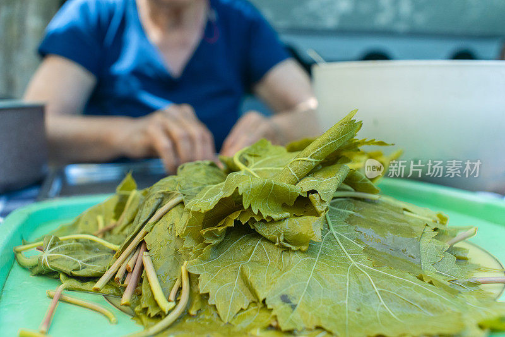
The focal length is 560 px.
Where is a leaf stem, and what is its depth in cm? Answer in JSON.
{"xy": [71, 238], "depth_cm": 38.1}
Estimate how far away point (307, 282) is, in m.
0.330
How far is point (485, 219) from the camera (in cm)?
44.7
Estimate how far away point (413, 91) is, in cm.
43.7
